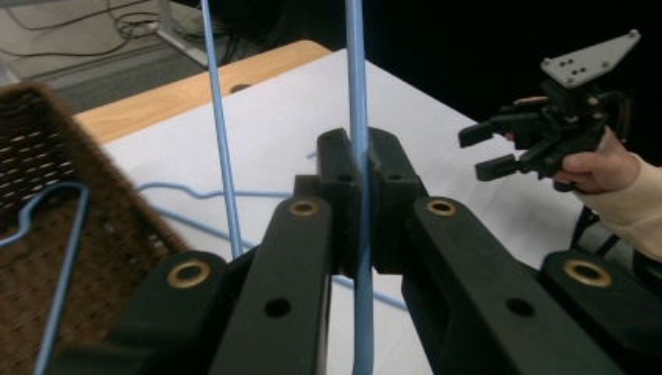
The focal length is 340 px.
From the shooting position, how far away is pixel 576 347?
4.5 centimetres

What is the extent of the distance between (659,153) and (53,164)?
1.103 m

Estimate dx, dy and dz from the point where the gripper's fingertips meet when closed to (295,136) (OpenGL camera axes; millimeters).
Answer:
(-54, 67, -369)

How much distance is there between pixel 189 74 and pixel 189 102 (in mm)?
1334

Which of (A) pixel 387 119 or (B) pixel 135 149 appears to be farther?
(A) pixel 387 119

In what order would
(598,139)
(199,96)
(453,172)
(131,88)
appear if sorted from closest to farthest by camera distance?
(598,139) → (453,172) → (199,96) → (131,88)

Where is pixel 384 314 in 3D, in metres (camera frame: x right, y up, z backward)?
(0.051, -0.121, -0.323)

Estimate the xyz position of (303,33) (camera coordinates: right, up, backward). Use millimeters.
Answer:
(-129, 725, -1589)

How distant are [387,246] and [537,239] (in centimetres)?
42.6

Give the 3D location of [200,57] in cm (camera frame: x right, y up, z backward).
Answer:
(-67.8, 68.0, -175.4)

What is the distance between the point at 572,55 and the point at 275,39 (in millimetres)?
1459

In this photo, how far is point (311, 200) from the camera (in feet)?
0.270

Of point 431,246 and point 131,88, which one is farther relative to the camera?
point 131,88

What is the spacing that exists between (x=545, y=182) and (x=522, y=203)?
80 mm

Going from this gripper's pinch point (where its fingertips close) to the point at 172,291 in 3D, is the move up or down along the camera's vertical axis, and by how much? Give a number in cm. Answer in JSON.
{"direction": "down", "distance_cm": 2.3}

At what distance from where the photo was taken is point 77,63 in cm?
156.3

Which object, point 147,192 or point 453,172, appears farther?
point 453,172

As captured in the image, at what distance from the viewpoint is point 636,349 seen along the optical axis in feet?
0.154

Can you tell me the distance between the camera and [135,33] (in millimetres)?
1830

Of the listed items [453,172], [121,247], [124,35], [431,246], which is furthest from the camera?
[124,35]

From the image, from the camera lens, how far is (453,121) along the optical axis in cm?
58.4

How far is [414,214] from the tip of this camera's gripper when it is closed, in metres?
0.035

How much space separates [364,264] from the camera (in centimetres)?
9.4

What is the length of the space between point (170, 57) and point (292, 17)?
2.313ft

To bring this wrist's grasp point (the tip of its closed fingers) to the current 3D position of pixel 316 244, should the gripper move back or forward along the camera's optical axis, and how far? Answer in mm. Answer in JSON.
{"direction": "back", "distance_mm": 41}

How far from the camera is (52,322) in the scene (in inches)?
10.17

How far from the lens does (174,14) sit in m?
2.003
